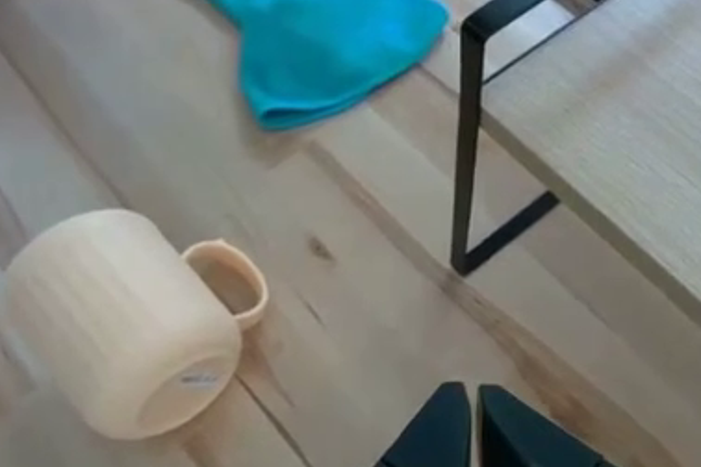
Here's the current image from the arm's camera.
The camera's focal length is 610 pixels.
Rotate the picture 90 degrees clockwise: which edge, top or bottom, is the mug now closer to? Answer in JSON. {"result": "top"}
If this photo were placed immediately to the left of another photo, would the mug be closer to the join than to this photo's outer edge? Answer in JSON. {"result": "no"}
